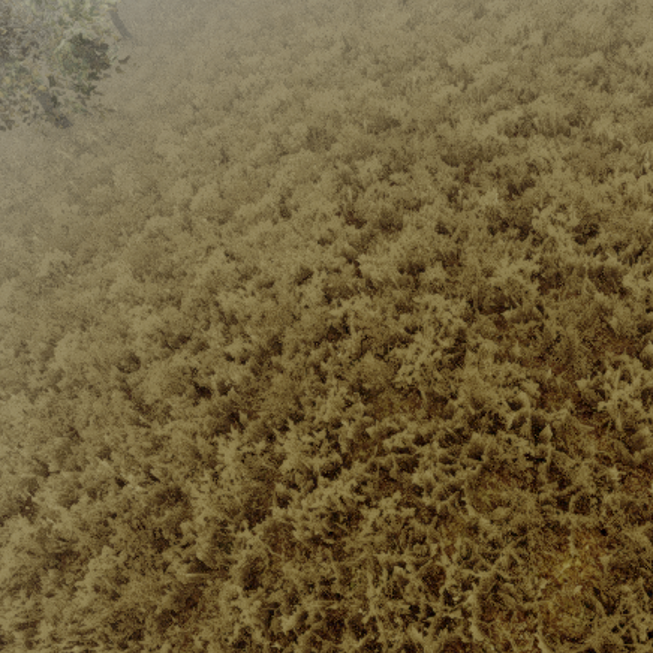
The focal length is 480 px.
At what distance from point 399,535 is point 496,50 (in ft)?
28.7

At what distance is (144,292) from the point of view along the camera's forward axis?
7.70 meters

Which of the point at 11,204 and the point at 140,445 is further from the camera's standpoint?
the point at 11,204

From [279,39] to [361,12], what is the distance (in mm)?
2481

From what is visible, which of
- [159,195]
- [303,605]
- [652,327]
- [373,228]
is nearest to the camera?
[303,605]

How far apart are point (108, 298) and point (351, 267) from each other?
422 cm

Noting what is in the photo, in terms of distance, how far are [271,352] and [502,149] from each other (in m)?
4.81

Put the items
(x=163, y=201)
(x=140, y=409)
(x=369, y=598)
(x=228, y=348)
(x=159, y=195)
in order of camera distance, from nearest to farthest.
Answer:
(x=369, y=598)
(x=228, y=348)
(x=140, y=409)
(x=163, y=201)
(x=159, y=195)

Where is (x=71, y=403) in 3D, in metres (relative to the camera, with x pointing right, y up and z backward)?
(-3.73, -1.10, -7.16)

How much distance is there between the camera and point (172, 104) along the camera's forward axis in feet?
40.9

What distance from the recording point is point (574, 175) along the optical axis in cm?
631

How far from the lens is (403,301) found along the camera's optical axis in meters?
6.40

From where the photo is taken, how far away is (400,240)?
6294 millimetres

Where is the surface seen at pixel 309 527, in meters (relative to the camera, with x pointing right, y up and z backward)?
(-0.17, -1.94, -4.87)

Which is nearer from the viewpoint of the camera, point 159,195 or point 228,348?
point 228,348

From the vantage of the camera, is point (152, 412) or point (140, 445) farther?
point (152, 412)

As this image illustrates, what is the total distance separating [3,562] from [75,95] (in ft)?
49.0

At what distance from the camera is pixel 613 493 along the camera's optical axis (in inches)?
164

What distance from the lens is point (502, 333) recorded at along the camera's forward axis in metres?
5.71

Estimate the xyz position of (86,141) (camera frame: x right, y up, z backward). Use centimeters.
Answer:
(-646, 500, -1253)

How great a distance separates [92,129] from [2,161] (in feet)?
9.84

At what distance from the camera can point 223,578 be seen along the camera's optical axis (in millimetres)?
5154

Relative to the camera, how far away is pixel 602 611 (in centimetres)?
366
